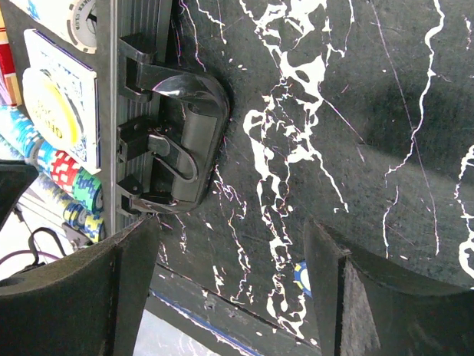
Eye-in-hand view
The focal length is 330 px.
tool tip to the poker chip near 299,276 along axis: 0.031 m
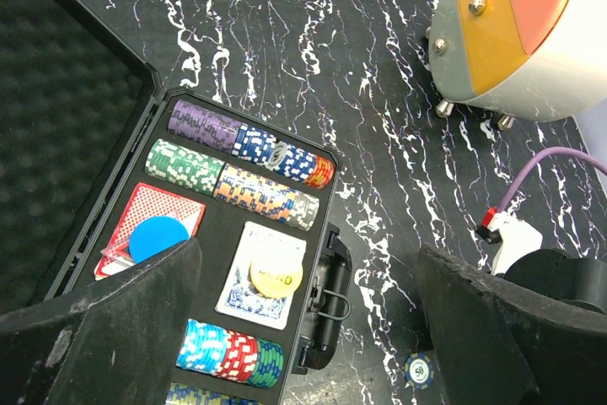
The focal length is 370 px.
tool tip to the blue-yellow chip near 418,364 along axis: 0.050 m
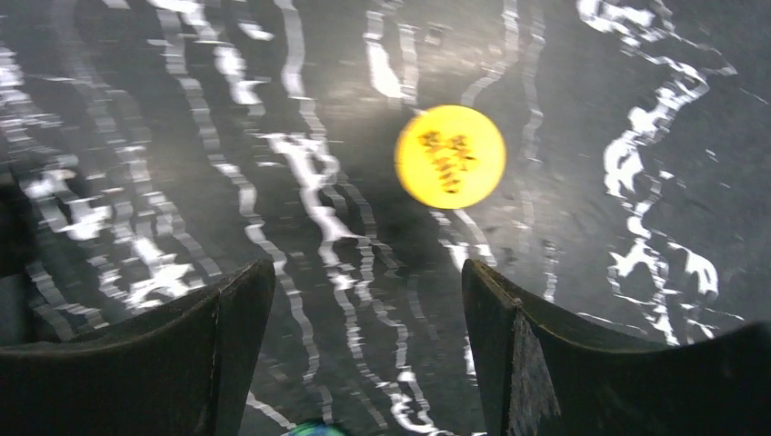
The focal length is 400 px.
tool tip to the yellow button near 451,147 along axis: 0.067 m
